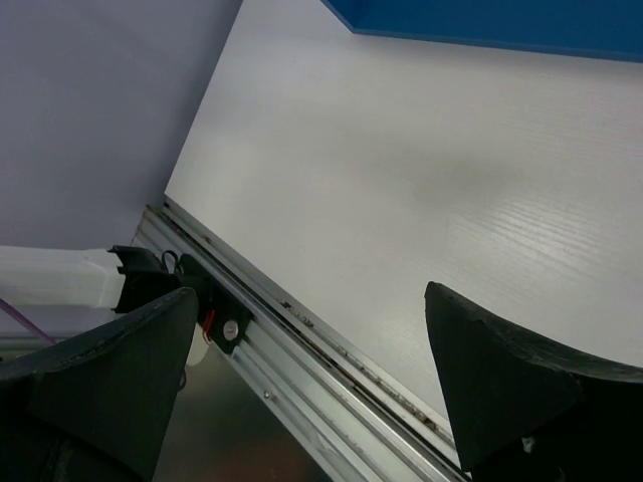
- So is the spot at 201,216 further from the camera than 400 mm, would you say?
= yes
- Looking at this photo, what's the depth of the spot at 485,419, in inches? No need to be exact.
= 4
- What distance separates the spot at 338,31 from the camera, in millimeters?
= 525
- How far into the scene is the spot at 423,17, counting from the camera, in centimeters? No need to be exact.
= 43
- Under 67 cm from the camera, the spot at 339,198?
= yes
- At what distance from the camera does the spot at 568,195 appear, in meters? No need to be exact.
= 0.32
